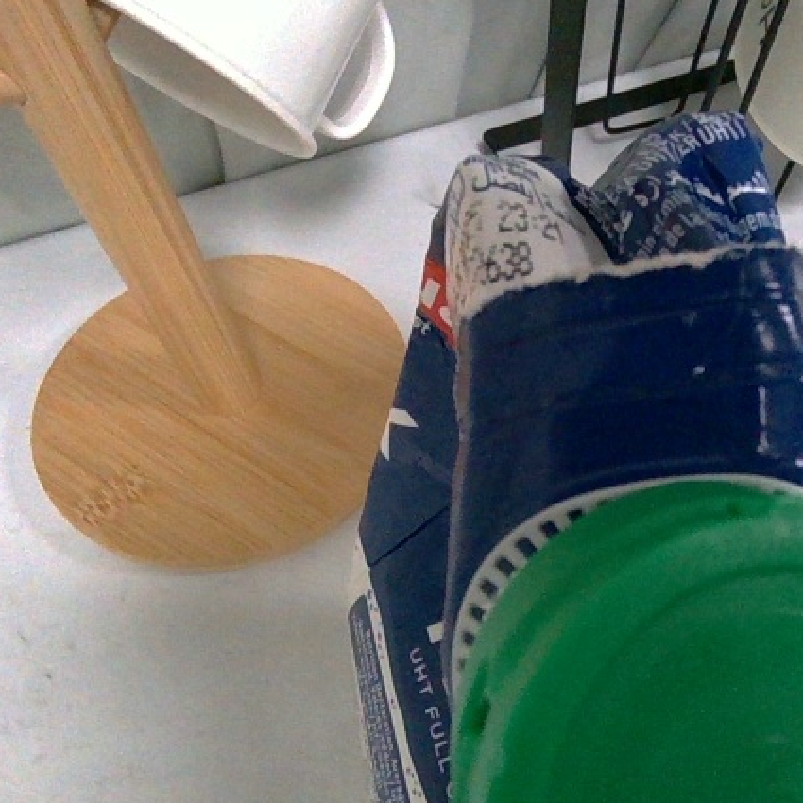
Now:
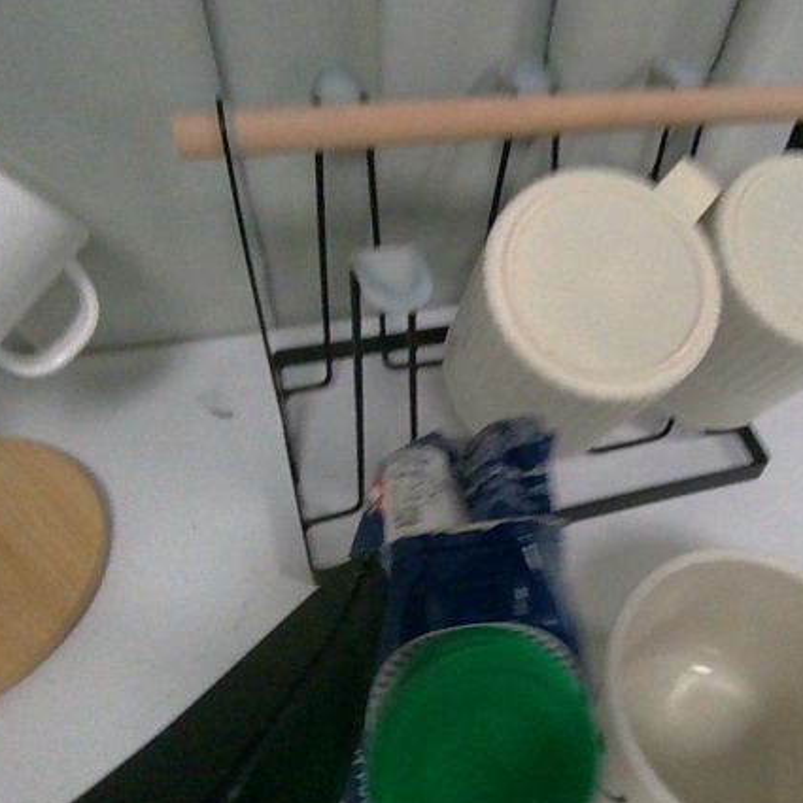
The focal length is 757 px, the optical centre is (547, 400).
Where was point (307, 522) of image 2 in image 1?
hidden
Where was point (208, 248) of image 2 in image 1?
[430, 0]
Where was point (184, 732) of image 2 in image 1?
on the gripper
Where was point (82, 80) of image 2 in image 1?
out of view
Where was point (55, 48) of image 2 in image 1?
out of view
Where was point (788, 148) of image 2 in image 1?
out of view
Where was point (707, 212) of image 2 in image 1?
out of view
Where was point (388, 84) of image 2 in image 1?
out of view
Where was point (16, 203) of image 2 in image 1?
out of view
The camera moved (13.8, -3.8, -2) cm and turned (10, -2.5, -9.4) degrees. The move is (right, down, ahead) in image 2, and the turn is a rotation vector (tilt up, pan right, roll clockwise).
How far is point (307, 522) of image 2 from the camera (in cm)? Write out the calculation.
Same point in image 1: hidden, so can't triangulate
Estimated depth ≈ 33.0 cm
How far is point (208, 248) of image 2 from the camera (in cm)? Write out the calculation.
Same point in image 1: (430, 0)
Lens distortion: small
Corrected for the turn = (430, 0) rotated by (-10, 2.5, 9.4) degrees = (522, 147)
Disparity in x = 522 - 208 = 314 px
Pixels from centre = 522 - 547 = -25 px
Depth = (focal length · move right - pixels from centre · move ahead) / disparity = (757 · 13.8 - (-25) · (-2)) / 314 = (10446.6 - 50) / 314 = 10396.6 / 314 = 33.1 cm
